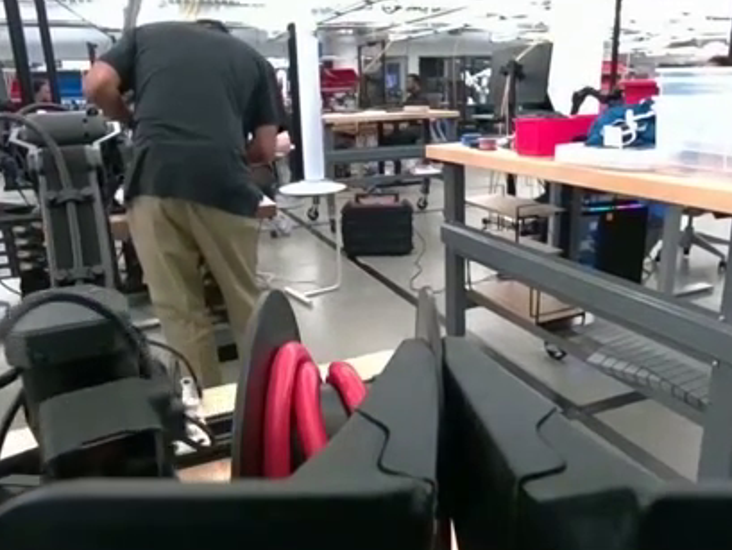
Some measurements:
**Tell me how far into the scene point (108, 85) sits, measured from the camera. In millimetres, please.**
It's 1620 mm away.

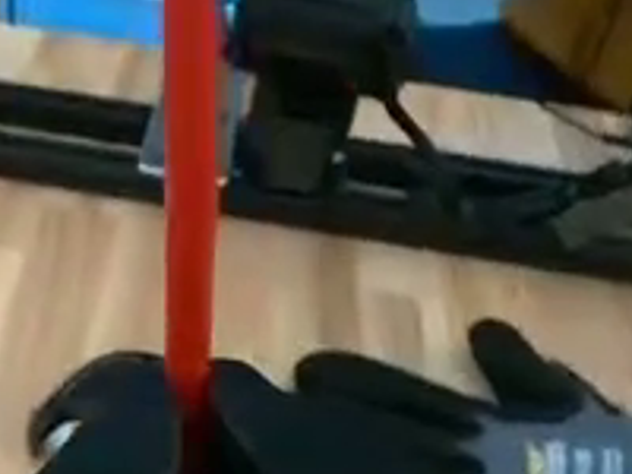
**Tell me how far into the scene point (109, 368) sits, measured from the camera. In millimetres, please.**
It's 452 mm away.

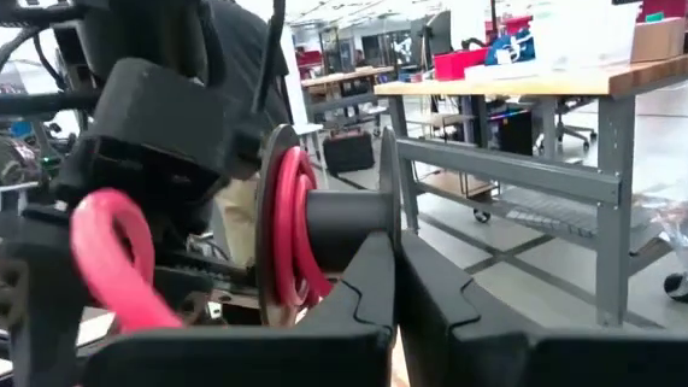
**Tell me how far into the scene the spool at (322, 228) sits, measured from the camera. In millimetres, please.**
It's 121 mm away.

